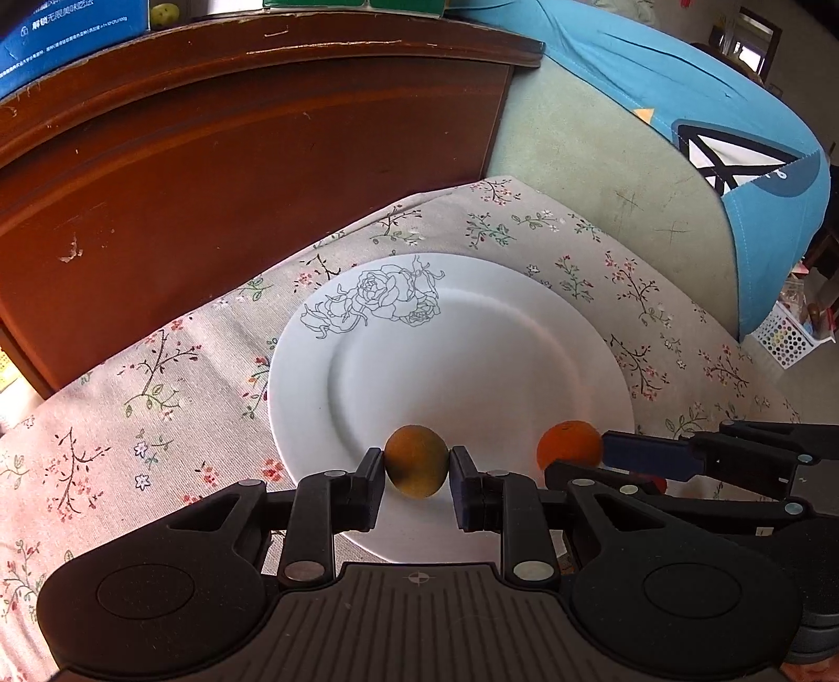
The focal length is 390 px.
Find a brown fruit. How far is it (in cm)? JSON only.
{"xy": [415, 450], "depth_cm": 14.5}
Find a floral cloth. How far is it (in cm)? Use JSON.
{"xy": [167, 422], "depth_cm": 17.6}
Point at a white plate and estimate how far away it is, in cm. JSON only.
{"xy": [461, 347], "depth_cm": 23.2}
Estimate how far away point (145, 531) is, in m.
0.061
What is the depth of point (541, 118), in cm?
31.9
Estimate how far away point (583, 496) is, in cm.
8.6
